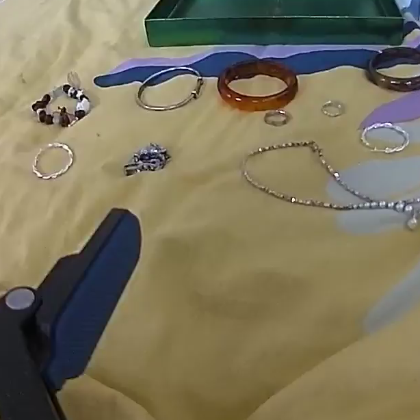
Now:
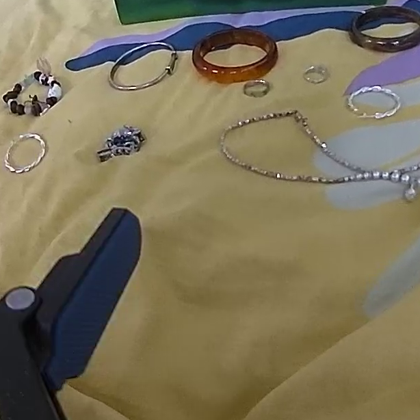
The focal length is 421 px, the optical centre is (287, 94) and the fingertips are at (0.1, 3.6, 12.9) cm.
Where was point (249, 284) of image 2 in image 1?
[261, 297]
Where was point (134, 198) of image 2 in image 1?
[157, 212]
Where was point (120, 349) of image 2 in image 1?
[136, 350]
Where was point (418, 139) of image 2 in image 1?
out of view
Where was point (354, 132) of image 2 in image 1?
[365, 164]
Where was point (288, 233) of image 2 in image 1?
[300, 253]
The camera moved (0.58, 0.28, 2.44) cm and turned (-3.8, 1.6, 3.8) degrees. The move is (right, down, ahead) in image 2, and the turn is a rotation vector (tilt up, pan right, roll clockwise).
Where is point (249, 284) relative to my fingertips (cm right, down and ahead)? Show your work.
Same point in image 1: (261, 297)
Lens distortion: too large to triangulate
Depth by eye ≈ 20.3 cm
Right of the camera ≈ -2.0 cm
Down from the camera ≈ 9.9 cm
From the fingertips = (right, down, depth) − fingertips = (-2.0, 9.9, 20.3) − (0.1, 3.6, 12.9) = (-2.1, 6.3, 7.4) cm
If I closed now, would that point be between the fingertips? no
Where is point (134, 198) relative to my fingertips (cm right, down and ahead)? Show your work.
Same point in image 1: (157, 212)
Lens distortion: too large to triangulate
Depth by eye ≈ 25.2 cm
Right of the camera ≈ -9.8 cm
Down from the camera ≈ 6.7 cm
From the fingertips = (right, down, depth) − fingertips = (-9.8, 6.7, 25.2) − (0.1, 3.6, 12.9) = (-9.9, 3.1, 12.3) cm
If I closed now, would that point be between the fingertips? no
